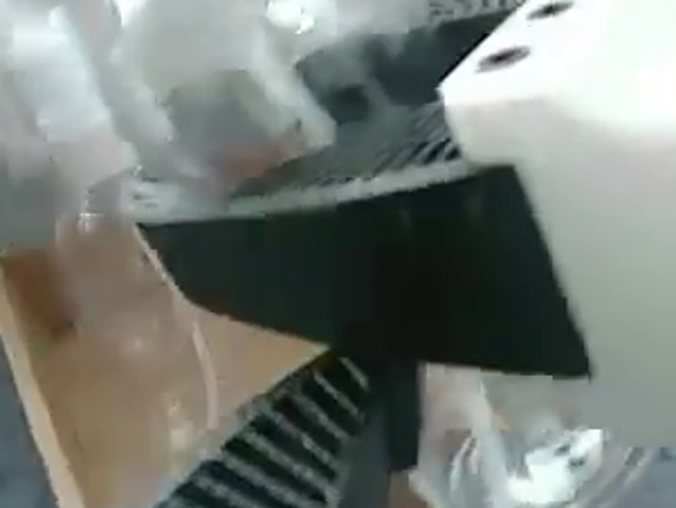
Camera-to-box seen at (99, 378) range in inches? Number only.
14.5

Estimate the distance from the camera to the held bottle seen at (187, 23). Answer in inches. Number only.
4.9

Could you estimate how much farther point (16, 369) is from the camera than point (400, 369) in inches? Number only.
8.1

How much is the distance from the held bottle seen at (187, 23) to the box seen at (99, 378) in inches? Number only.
10.3

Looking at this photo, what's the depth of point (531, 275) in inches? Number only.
3.8

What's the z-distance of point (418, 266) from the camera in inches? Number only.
4.0

